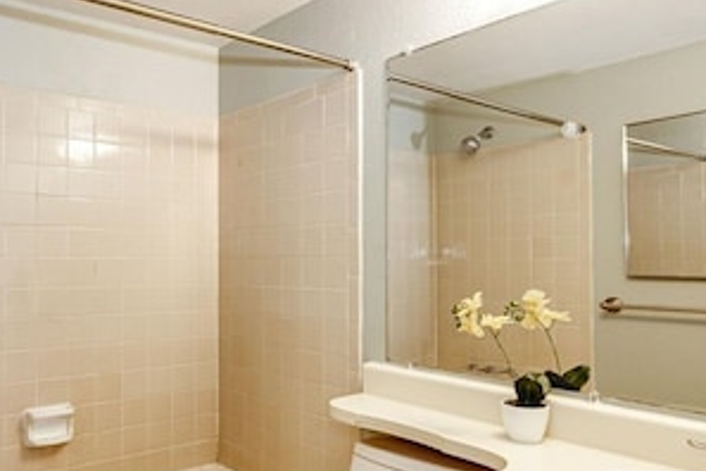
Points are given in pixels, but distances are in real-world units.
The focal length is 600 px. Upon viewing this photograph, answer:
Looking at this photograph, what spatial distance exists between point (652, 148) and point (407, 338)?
31.8 inches

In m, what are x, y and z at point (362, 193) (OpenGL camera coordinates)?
(0.01, 0.13, -1.99)

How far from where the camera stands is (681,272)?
145 cm

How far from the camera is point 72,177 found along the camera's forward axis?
2064mm

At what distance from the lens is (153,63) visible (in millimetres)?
2317

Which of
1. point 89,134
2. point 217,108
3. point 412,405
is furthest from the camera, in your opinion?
point 217,108

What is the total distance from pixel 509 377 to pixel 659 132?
669mm

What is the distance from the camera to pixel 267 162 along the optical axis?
229 cm

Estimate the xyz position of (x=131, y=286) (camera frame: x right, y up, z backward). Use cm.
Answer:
(-88, -20, -222)

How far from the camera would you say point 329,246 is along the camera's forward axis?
2062 millimetres

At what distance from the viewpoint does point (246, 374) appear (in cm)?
234

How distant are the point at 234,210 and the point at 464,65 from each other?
108cm

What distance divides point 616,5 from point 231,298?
5.28 feet

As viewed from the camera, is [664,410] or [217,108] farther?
[217,108]

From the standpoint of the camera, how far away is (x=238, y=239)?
240 cm

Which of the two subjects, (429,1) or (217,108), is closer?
(429,1)

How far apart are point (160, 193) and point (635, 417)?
68.8 inches

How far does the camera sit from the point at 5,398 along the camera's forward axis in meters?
1.85

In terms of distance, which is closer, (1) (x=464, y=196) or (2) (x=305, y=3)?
(1) (x=464, y=196)

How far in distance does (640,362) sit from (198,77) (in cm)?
189

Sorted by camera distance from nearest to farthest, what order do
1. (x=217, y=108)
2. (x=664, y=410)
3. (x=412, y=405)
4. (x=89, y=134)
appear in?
1. (x=664, y=410)
2. (x=412, y=405)
3. (x=89, y=134)
4. (x=217, y=108)

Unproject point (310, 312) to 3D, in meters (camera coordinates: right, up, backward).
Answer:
(-0.17, -0.28, -2.10)

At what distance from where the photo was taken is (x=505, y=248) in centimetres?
173
